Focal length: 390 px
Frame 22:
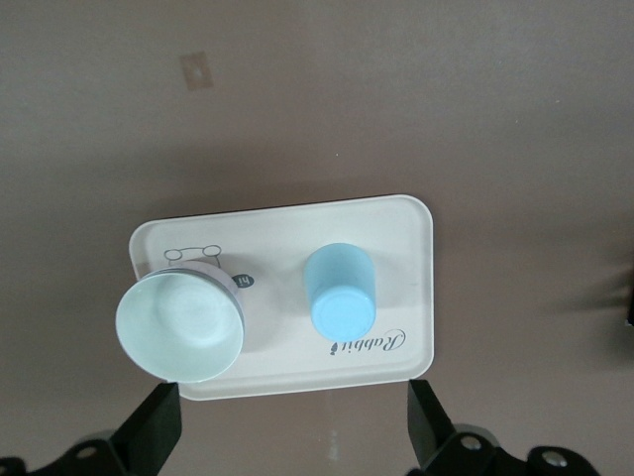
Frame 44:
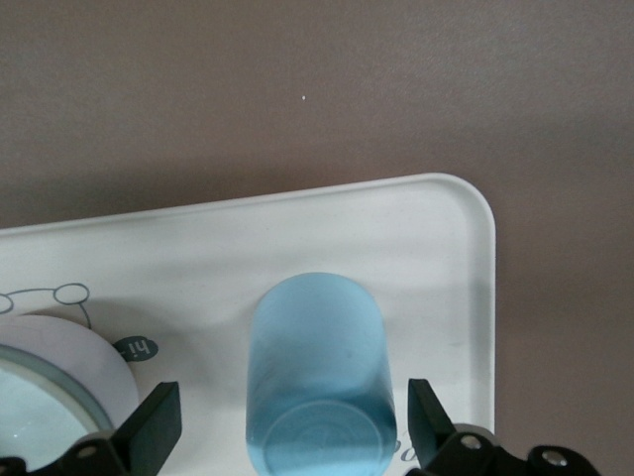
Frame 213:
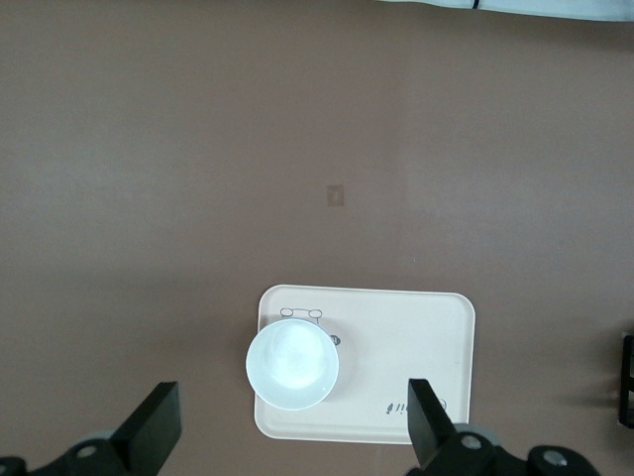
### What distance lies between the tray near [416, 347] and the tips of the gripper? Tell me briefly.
Roughly 42.2 centimetres.

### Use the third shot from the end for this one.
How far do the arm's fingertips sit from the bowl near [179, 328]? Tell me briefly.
Distance is 28.2 centimetres.

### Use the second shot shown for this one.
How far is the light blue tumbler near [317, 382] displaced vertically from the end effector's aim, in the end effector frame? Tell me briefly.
Moving 1.7 centimetres up aligns it.

